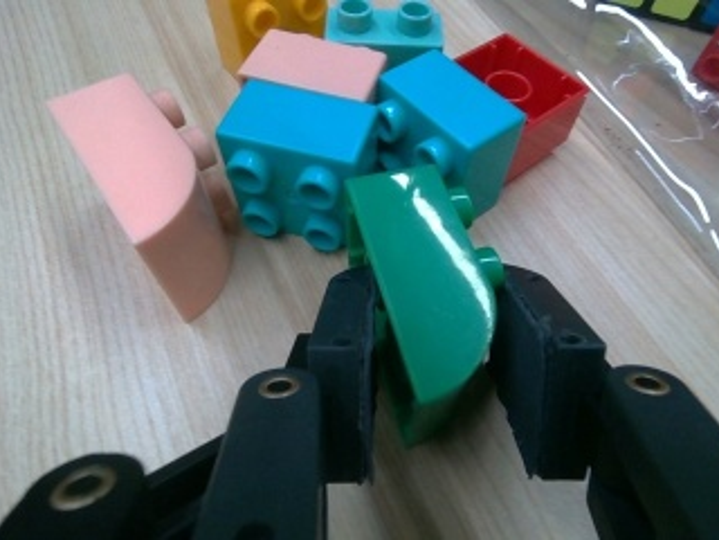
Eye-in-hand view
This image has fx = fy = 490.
Camera distance of the shiny green curved brick at <425, 298>?
Options: 78mm | 36mm
78mm
Camera distance of the point at <176, 230>?
Options: 96mm | 205mm | 45mm
96mm
Camera distance of the point at <371, 55>?
Options: 120mm | 198mm | 73mm | 45mm
120mm
Camera distance of the point at <102, 48>?
Options: 103mm | 172mm
172mm
Camera distance of the blue brick at <295, 145>?
Options: 103mm | 23mm | 220mm | 48mm
103mm
Camera distance of the point at <670, 329>?
Options: 227mm | 115mm
115mm
